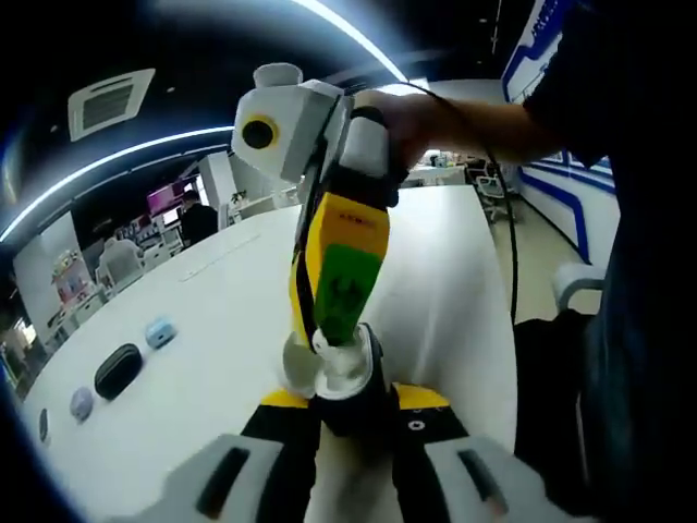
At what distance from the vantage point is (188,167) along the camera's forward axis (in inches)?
191.00

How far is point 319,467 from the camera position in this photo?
0.09 meters

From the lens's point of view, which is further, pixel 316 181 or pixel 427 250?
pixel 427 250

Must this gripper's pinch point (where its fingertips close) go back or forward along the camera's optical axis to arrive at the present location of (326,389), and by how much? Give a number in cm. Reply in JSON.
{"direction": "back", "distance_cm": 4.3}

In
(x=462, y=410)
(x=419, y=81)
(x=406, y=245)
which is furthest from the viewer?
(x=419, y=81)

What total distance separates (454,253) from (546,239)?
7.915 ft

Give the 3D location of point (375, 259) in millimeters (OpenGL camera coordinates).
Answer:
(7, 5, -78)

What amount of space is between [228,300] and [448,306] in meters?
0.27

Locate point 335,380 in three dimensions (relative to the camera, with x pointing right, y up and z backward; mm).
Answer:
(-7, -42, -84)

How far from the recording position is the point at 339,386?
0.08m

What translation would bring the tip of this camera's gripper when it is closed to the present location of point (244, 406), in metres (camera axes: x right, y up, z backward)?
(-0.072, -0.041, -0.001)

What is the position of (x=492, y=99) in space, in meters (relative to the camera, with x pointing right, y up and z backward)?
(2.599, 3.250, -2.753)

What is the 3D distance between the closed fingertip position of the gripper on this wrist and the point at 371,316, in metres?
0.07

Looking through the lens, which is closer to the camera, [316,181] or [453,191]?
[316,181]

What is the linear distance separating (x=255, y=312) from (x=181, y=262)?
0.63 m

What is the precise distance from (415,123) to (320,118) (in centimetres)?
8.5

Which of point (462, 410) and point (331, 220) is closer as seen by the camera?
point (331, 220)

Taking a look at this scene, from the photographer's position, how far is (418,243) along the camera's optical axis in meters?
0.31

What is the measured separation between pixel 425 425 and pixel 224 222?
8.093 ft

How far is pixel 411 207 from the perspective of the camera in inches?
20.15

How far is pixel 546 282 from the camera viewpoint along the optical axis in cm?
120.2

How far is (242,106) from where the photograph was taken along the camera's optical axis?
11.1 cm

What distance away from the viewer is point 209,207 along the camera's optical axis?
193.0 centimetres

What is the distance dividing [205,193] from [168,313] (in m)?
6.85

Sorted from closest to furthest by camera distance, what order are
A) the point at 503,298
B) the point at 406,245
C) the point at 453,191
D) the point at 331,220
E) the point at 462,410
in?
the point at 331,220 < the point at 462,410 < the point at 503,298 < the point at 406,245 < the point at 453,191

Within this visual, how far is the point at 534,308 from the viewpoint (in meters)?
1.05

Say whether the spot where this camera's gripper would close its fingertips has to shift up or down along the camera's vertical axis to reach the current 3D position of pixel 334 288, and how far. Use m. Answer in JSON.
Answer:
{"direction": "up", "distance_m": 0.046}
